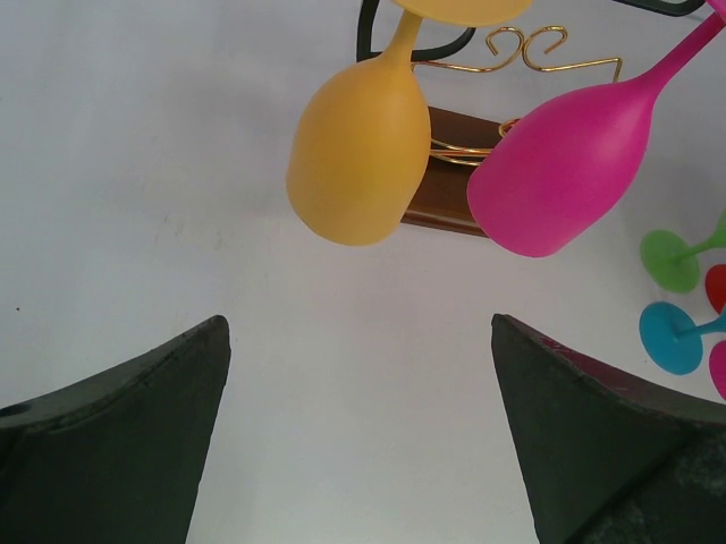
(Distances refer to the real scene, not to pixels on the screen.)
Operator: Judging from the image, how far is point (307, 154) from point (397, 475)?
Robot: About 24.7 cm.
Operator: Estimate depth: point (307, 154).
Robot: About 23.5 cm.
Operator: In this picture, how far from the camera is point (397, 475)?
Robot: About 33.7 cm.
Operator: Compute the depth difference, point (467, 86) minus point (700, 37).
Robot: About 31.5 cm.
